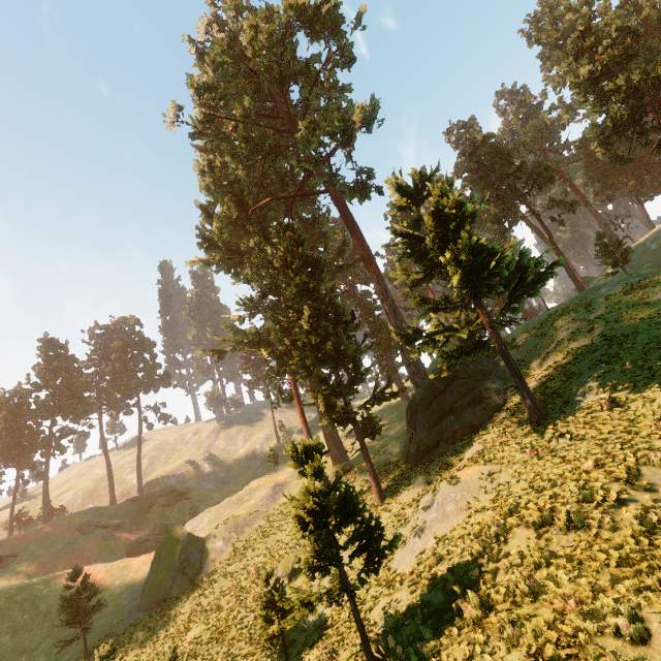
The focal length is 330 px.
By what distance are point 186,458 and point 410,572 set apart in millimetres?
71551

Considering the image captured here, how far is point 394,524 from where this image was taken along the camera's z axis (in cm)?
1850

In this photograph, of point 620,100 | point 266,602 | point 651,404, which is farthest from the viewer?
point 620,100

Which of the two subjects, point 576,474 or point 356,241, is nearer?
point 576,474

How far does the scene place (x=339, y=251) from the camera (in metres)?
41.2

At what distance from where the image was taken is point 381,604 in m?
12.5

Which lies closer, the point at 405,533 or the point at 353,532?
the point at 353,532

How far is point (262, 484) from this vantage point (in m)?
40.3

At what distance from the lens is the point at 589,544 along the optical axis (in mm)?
7996

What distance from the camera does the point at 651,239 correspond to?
39.2 meters

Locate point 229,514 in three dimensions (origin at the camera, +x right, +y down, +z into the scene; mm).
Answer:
(-10769, 19715, 35344)

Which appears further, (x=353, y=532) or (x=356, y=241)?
(x=356, y=241)

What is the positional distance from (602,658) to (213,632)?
20.7m

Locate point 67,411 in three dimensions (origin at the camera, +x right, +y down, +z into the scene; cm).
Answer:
(-4240, 1308, 5331)

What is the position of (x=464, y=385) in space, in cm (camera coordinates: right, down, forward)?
(997, 412, 2462)

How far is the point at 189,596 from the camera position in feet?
79.7

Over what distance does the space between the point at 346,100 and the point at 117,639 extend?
167ft

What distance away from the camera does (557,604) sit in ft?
22.2

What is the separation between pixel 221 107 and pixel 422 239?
80.4ft

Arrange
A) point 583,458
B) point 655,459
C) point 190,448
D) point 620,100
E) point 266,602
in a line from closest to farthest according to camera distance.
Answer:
point 655,459, point 583,458, point 266,602, point 620,100, point 190,448

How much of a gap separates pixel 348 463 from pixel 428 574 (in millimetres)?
25953

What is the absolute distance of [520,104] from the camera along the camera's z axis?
212 feet

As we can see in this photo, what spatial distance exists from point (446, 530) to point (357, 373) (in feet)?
41.0
